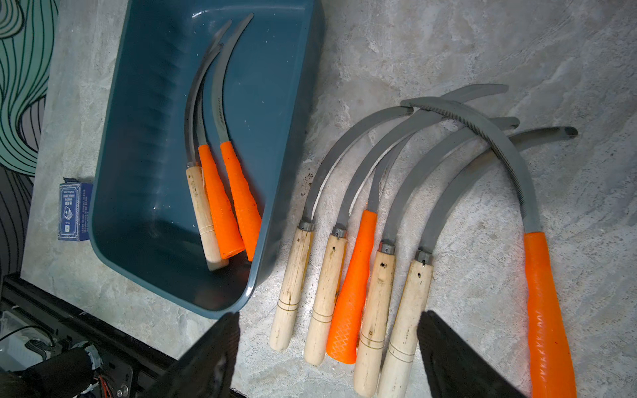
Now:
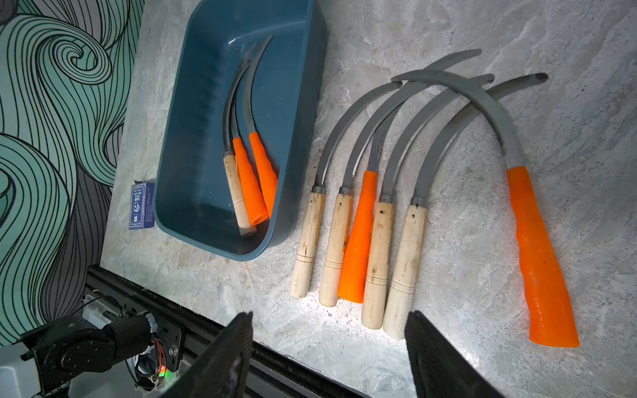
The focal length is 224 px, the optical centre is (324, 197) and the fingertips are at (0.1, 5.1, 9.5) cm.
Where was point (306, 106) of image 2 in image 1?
[297, 121]
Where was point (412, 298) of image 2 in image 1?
[412, 366]
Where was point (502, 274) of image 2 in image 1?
[506, 343]
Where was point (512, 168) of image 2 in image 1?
[531, 234]
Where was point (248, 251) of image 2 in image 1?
[220, 305]
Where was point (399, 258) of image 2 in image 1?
[400, 321]
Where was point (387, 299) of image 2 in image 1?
[383, 365]
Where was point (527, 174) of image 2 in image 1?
[545, 241]
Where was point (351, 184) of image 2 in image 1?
[346, 224]
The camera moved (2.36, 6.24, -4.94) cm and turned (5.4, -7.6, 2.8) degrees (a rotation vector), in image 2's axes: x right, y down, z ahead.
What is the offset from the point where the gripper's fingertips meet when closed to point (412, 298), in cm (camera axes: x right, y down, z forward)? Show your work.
Match in image 1: (412, 366)
Lens distortion: small
Corrected for the turn = (412, 366) rotated by (-5.4, 7.6, -2.8) degrees = (468, 410)
Shift in y = 410 - 298 = 112 px
Pixels from centre = 410 - 197 = 213 px
Depth = (focal length * move down - pixels from centre * move ahead) / shift = (224 * 6.24 - 213 * (-4.94)) / 112 = (1397.76 - (-1052.22)) / 112 = 2449.98 / 112 = 21.9 cm
Right of the camera ≈ 8.7 cm
Down from the camera ≈ 9.3 cm
From the fingertips = (right, down, depth) - fingertips = (8.7, 9.3, 21.9) - (0.1, 5.1, 9.5) = (8.6, 4.2, 12.4) cm
Is that point where the fingertips would close? no
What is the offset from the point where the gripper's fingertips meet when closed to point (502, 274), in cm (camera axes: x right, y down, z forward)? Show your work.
Match in image 1: (506, 343)
Lens distortion: small
Corrected for the turn = (506, 343) rotated by (-5.4, 7.6, -2.8) degrees = (589, 387)
Shift in y = 387 - 274 = 113 px
Pixels from centre = 387 - 197 = 190 px
Depth = (focal length * move down - pixels from centre * move ahead) / shift = (224 * 6.24 - 190 * (-4.94)) / 113 = (1397.76 - (-938.6)) / 113 = 2336.36 / 113 = 20.7 cm
Right of the camera ≈ 16.5 cm
Down from the camera ≈ 6.7 cm
From the fingertips = (right, down, depth) - fingertips = (16.5, 6.7, 20.7) - (0.1, 5.1, 9.5) = (16.4, 1.6, 11.2) cm
Is that point where the fingertips would close? no
